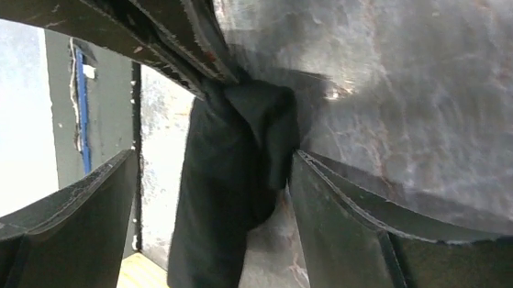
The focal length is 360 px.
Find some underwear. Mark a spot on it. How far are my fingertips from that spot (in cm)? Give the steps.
Where the fingertips would meet: at (212, 161), depth ≈ 14.9 cm
Underwear: at (224, 221), depth ≈ 14.8 cm
Forward = object depth − fingertip depth = 14.8 − 14.9 = -0.1 cm
Right of the fingertips ≈ 0.5 cm
Down from the fingertips ≈ 2.5 cm
Distance = √(forward² + right² + down²) = √((-0.1)² + 0.5² + 2.5²) = 2.6 cm
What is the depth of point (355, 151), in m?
0.134
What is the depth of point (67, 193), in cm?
9.8
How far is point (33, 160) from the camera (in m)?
0.353
